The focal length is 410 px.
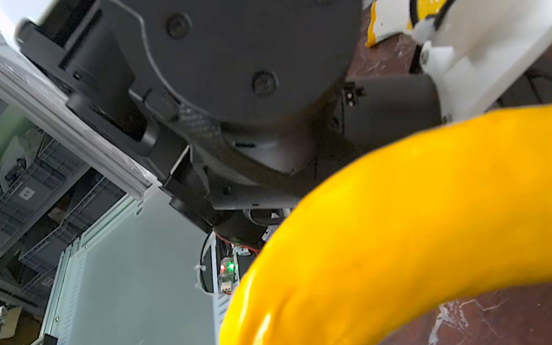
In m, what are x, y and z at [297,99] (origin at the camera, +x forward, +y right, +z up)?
(0.109, 0.005, 0.016)

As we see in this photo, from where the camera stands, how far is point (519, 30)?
6.10 inches

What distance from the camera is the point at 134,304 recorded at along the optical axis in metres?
0.591

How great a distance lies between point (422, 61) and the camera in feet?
0.655

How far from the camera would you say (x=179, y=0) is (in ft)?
0.381

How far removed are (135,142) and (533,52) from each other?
0.518 ft

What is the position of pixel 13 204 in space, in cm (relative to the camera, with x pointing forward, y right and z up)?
(213.9, -144.2, -16.7)

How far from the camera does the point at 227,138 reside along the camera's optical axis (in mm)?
116

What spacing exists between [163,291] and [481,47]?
506 mm

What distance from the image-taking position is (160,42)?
113mm

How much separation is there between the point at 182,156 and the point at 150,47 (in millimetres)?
94

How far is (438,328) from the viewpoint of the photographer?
1.032ft

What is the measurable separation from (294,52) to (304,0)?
13 millimetres

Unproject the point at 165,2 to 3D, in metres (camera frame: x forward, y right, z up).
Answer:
(0.116, -0.030, 0.041)

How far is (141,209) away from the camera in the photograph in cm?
76.9

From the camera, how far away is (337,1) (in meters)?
0.116

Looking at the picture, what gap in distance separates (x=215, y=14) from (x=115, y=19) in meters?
0.030
